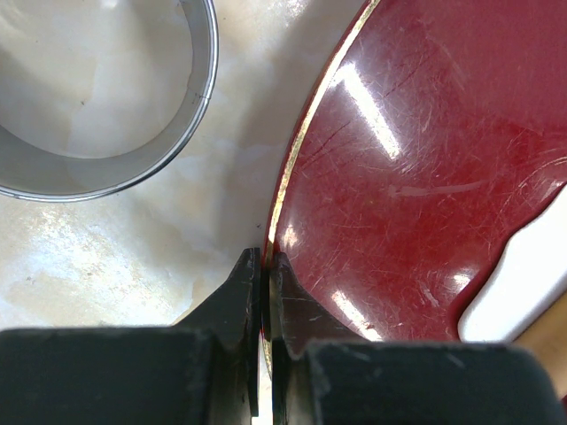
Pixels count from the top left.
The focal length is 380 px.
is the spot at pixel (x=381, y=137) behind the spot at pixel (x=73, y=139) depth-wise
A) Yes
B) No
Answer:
A) Yes
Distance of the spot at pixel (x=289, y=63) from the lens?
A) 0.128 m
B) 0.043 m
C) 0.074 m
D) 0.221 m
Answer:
A) 0.128 m
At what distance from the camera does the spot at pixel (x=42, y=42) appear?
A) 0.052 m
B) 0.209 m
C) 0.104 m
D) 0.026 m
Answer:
C) 0.104 m
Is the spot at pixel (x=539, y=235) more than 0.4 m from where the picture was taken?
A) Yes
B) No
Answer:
B) No
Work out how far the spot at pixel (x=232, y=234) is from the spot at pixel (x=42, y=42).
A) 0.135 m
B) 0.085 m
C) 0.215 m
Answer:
B) 0.085 m
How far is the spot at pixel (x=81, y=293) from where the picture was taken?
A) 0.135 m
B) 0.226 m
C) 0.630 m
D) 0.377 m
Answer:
A) 0.135 m
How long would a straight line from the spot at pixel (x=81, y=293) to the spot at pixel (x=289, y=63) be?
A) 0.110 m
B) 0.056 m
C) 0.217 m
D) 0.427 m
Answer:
A) 0.110 m
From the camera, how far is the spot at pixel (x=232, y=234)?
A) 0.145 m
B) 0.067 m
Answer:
A) 0.145 m
